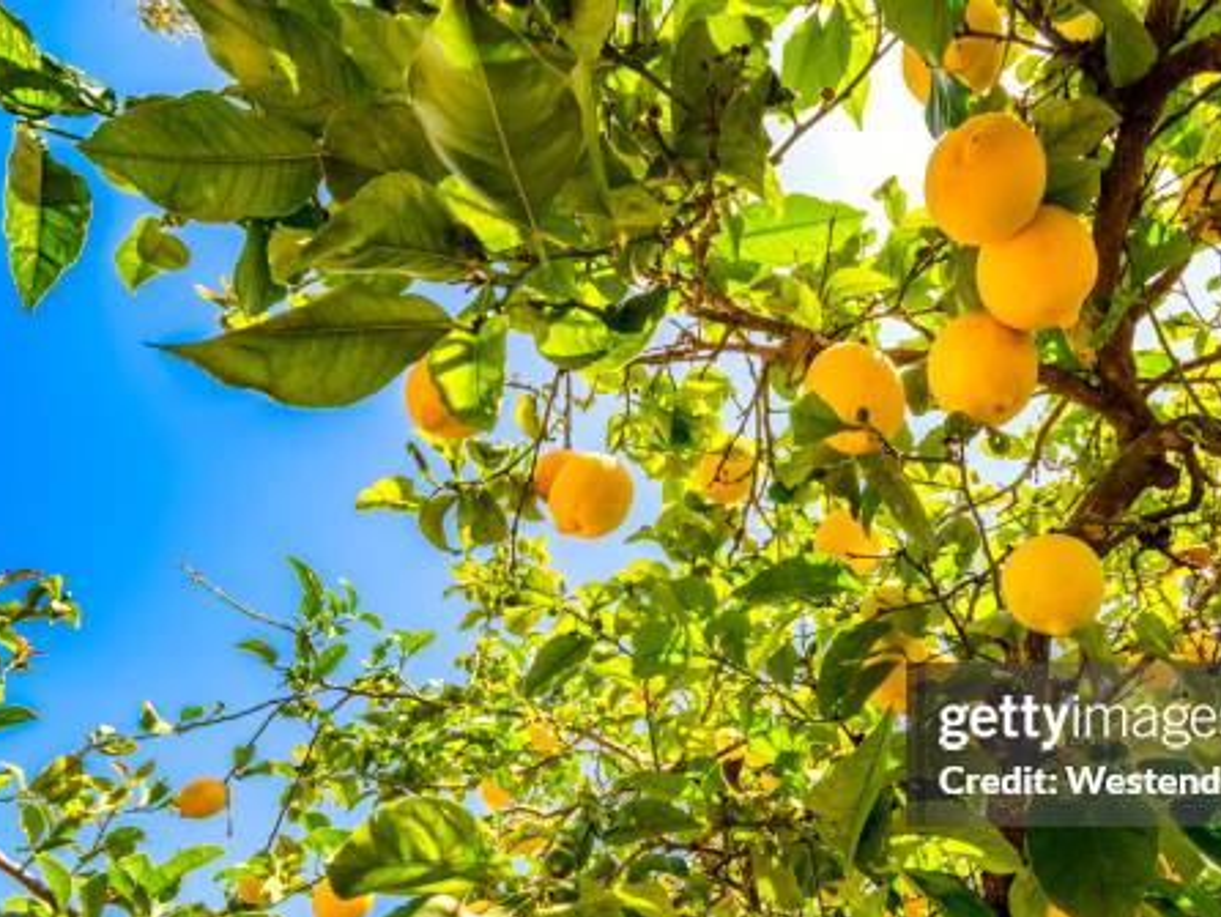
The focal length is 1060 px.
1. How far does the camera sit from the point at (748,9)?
23.5 in
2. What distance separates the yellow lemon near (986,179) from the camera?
19.8 in
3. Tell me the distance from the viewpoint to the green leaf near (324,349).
16.4 in
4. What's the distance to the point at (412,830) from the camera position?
18.7 in
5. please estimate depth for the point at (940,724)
25.3 in
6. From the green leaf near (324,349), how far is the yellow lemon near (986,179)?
12.2 in
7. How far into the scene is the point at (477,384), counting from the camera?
18.9 in
